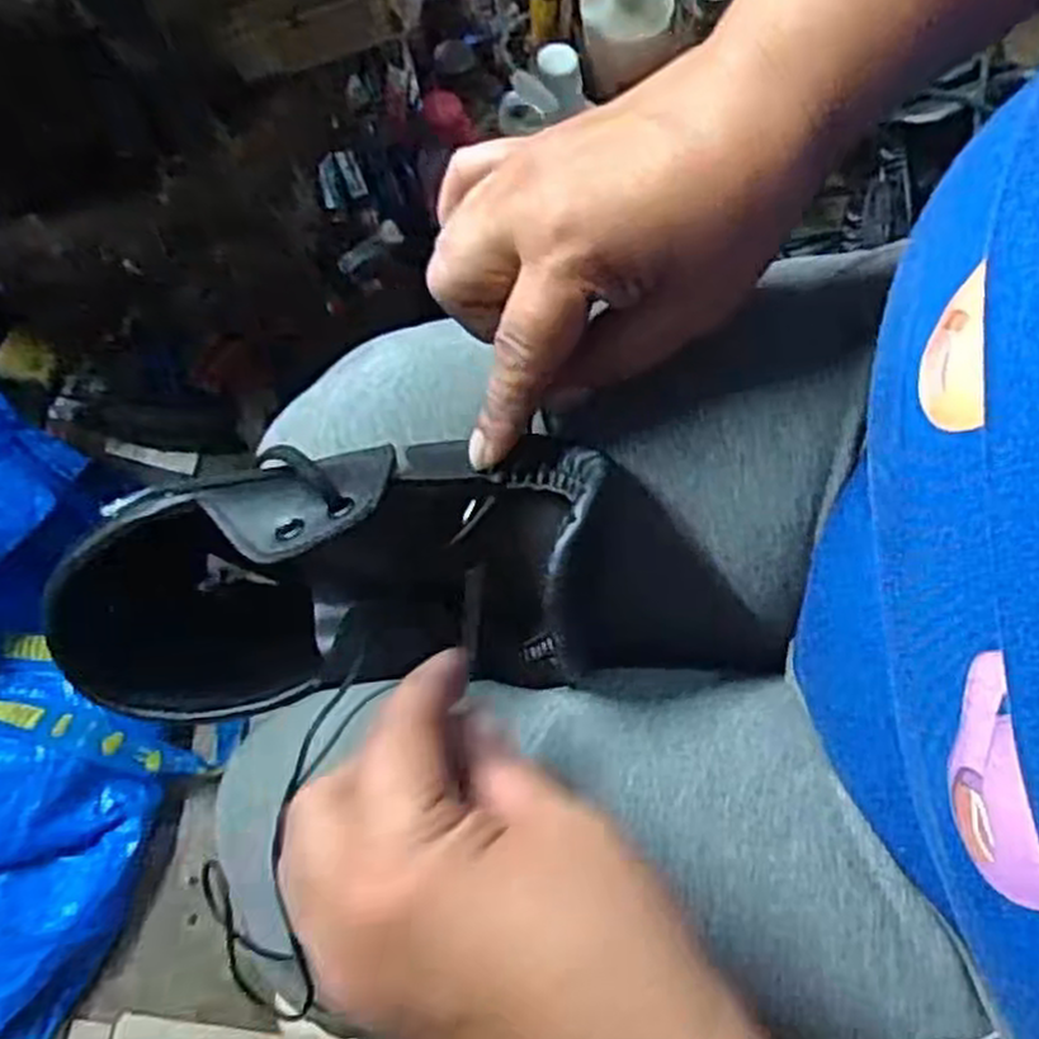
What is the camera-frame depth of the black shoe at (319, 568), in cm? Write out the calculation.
Edge pixels: (42, 604), (581, 547)
Physical size parallel to the image plane ≈ 18.3 cm
Apparent size = sqrt((581 - 42)^2 + (604 - 547)^2) = 542 px
Focal length ≈ 920 px
Depth = focal length * physical size / apparent size = 920 * 18.3 / 542 = 31.1 cm
